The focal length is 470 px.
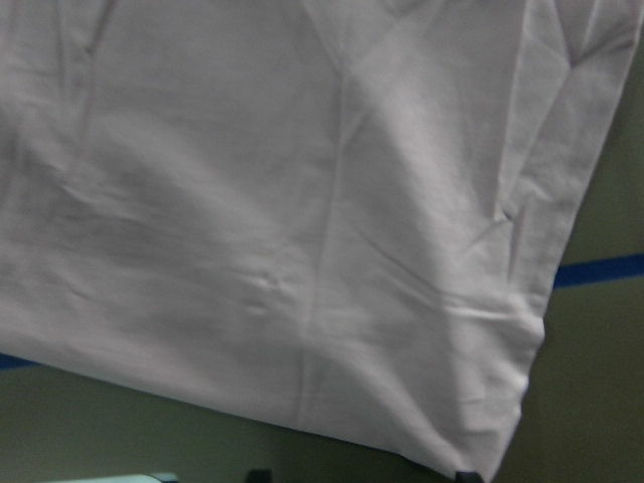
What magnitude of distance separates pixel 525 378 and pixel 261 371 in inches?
4.63

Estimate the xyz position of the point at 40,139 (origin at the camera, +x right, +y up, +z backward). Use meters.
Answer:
(-0.129, 0.046, -0.212)

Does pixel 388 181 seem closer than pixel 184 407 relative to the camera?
Yes

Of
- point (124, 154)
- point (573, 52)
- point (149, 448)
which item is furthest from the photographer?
point (149, 448)

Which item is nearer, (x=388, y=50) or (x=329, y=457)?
(x=388, y=50)

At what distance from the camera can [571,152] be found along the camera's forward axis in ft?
0.62

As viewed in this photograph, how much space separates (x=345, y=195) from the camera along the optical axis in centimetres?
20.0

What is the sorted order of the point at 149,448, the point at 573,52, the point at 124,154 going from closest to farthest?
the point at 573,52 → the point at 124,154 → the point at 149,448

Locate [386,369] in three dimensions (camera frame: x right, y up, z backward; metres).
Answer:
(0.028, -0.057, -0.203)

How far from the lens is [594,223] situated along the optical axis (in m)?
0.19

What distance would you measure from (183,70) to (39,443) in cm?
19.9

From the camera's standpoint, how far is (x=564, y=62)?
182 mm

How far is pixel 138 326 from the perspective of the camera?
21.9 centimetres

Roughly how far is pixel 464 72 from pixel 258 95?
3.36 inches

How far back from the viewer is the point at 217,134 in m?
0.20

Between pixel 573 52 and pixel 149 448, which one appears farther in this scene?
pixel 149 448

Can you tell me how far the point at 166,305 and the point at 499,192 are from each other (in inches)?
6.17

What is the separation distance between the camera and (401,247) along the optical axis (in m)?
0.20

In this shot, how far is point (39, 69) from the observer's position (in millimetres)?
209

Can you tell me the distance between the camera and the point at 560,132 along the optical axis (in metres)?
0.19

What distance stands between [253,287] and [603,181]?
0.504 ft

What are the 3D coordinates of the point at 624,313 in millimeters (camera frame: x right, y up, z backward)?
(129, -31, -198)

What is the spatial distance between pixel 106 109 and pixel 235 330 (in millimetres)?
115
